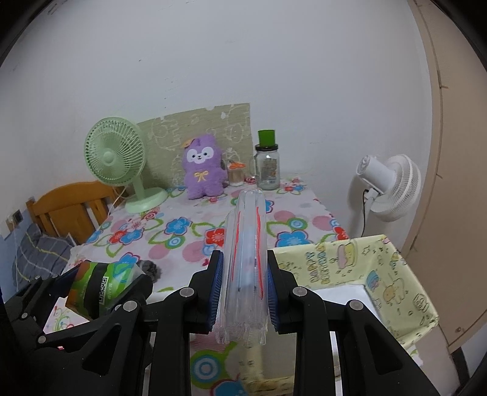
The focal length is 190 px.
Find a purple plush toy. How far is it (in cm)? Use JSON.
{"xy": [205, 176], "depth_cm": 56.7}
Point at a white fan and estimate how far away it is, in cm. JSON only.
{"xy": [394, 180], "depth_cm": 52.6}
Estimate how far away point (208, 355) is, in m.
0.184
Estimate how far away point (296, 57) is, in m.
0.493
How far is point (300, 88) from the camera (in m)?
0.558
